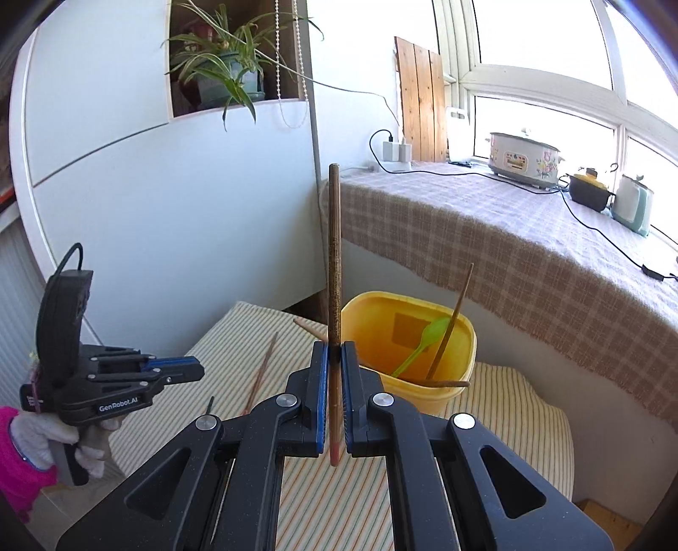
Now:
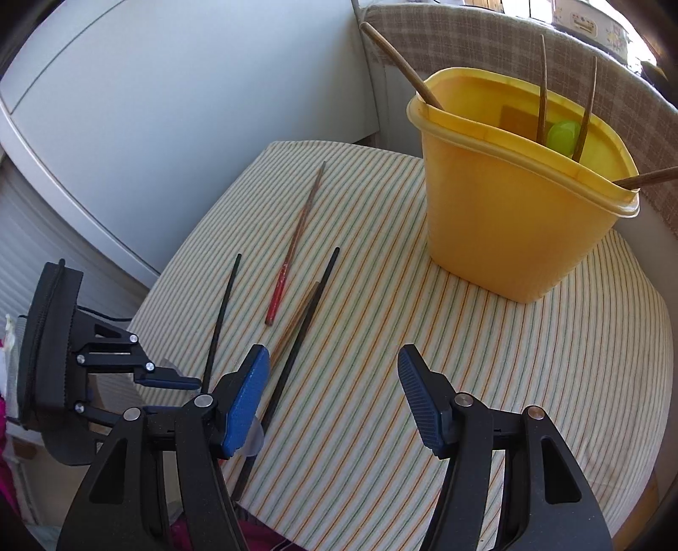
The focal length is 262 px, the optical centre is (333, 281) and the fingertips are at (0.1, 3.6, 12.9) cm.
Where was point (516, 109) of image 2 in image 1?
[405, 315]
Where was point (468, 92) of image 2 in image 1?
[372, 307]
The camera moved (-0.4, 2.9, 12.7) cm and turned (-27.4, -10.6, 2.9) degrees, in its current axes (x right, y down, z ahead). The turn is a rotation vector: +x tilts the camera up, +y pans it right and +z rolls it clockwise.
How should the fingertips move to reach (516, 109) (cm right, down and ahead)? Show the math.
Same point in image 1: (405, 315)
Lens distortion: too large to triangulate
Depth by eye ≈ 12.7 cm
Right of the camera ≈ 13.7 cm
Down from the camera ≈ -12.9 cm
From the fingertips = (right, down, depth) − fingertips = (13.7, -12.9, 12.7) − (0.1, 3.6, 12.9) = (13.6, -16.5, -0.2) cm
Between the fingers? no
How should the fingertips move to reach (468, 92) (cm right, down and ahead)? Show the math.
Same point in image 1: (372, 307)
Lens distortion: too large to triangulate
Depth by eye ≈ 13.4 cm
Right of the camera ≈ 9.9 cm
Down from the camera ≈ -13.8 cm
From the fingertips = (right, down, depth) − fingertips = (9.9, -13.8, 13.4) − (0.1, 3.6, 12.9) = (9.8, -17.4, 0.5) cm
Between the fingers? no
